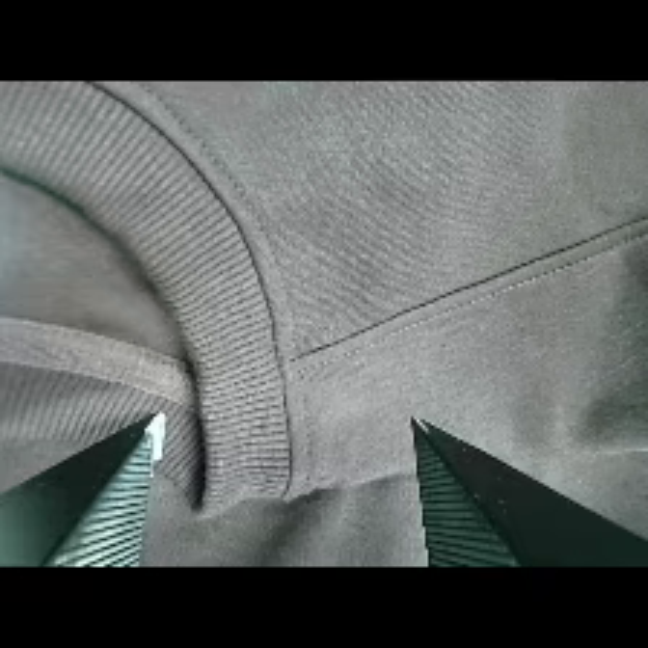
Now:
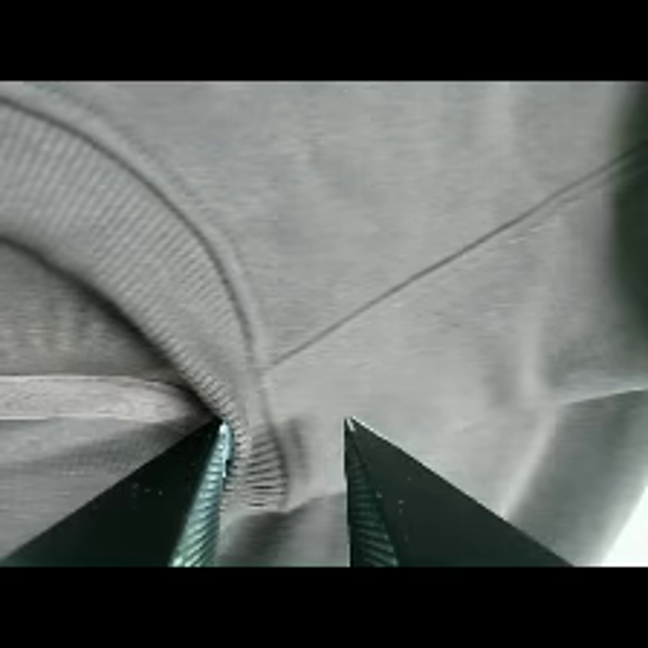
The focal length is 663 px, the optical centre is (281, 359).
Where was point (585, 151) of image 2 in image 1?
out of view
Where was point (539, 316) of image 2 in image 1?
out of view
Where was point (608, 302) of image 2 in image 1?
out of view
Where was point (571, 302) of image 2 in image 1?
out of view
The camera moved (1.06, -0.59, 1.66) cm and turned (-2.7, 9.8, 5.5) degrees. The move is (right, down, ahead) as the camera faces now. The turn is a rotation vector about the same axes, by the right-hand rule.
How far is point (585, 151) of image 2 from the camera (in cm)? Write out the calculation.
Match in image 1: out of view, so can't triangulate
Estimated depth ≈ 18.8 cm
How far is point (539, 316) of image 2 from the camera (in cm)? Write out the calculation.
Match in image 1: out of view, so can't triangulate
Estimated depth ≈ 20.6 cm
